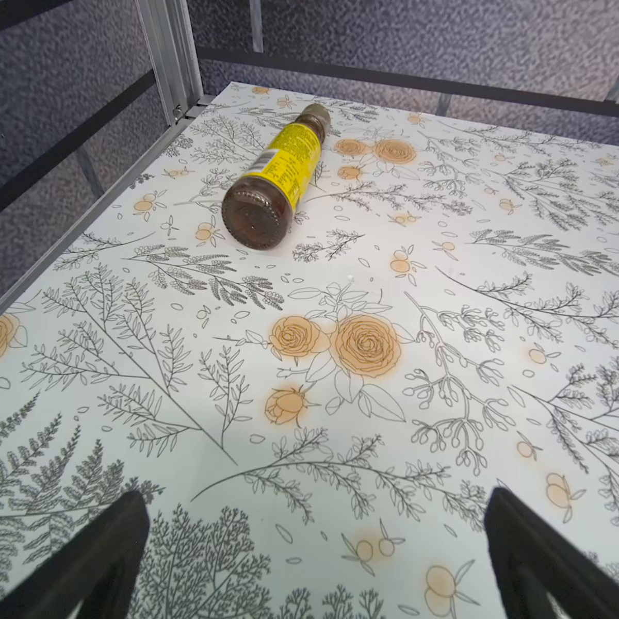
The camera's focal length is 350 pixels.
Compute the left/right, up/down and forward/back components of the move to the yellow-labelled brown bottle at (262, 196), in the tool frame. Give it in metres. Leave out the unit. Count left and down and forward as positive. [+0.028, -0.050, +0.150]
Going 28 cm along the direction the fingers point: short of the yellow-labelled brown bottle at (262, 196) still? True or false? False
